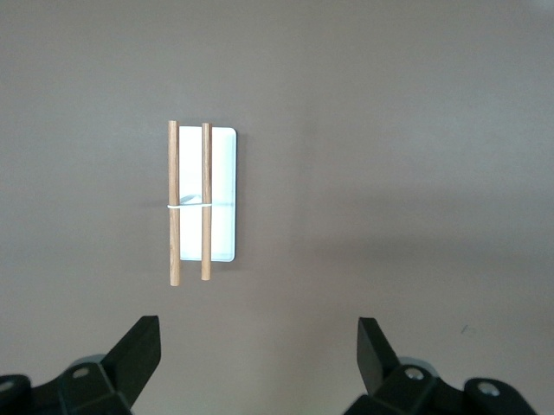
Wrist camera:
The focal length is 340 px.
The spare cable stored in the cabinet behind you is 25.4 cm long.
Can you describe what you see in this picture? Two wooden sticks are held by a thin white band against a white, round-cornered rectangular object on a plain grey surface, with two black gripper fingers at the bottom.
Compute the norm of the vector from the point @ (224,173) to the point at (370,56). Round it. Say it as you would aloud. thirty-two centimetres
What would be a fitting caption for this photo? Wooden sticks tied to a white rectangle
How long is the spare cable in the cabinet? The spare cable is 25.4 cm long.
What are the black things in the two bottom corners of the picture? They look like the two fingers of your gripper.
